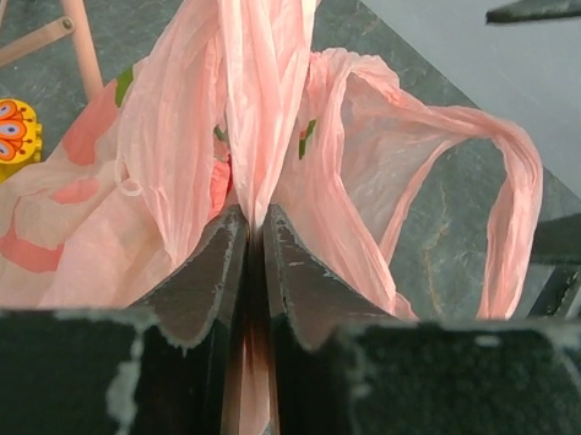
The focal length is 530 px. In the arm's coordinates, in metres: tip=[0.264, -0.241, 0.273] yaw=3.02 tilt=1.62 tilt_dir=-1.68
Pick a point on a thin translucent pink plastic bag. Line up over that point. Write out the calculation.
Thin translucent pink plastic bag: pixel (216, 75)
Spot straight below the gripper: (255, 217)
Offset right in the image ≈ -0.019 m
Offset up in the image ≈ 0.029 m
Image right, in the arm's axes = (cos(yaw), sin(yaw)) = (cos(3.02), sin(3.02)) = (-0.993, 0.121)
Image up, in the arm's axes = (-sin(yaw), cos(yaw)) = (-0.121, -0.993)
Move = offset right × image right + offset up × image up = -0.019 × (-0.993, 0.121) + 0.029 × (-0.121, -0.993) = (0.015, -0.031) m
Target = tip + move = (0.264, -0.241) + (0.015, -0.031) = (0.279, -0.272) m
Distance to move = √(0.015² + (-0.031)²) = 0.034 m
Lined up already (within 0.02 m)? 0.034 ≥ 0.02, so no
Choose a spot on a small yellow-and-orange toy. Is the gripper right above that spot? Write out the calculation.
Small yellow-and-orange toy: pixel (10, 130)
Spot straight below the gripper: (255, 217)
Offset right in the image ≈ -0.121 m
Offset up in the image ≈ 0.199 m
Image right, in the arm's axes = (cos(yaw), sin(yaw)) = (cos(3.02), sin(3.02)) = (-0.993, 0.121)
Image up, in the arm's axes = (-sin(yaw), cos(yaw)) = (-0.121, -0.993)
Move = offset right × image right + offset up × image up = -0.121 × (-0.993, 0.121) + 0.199 × (-0.121, -0.993) = (0.096, -0.212) m
Target = tip + move = (0.264, -0.241) + (0.096, -0.212) = (0.360, -0.453) m
Distance to move = √(0.096² + (-0.212)²) = 0.233 m
Lined up (within 0.02 m)? 0.233 ≥ 0.02, so no
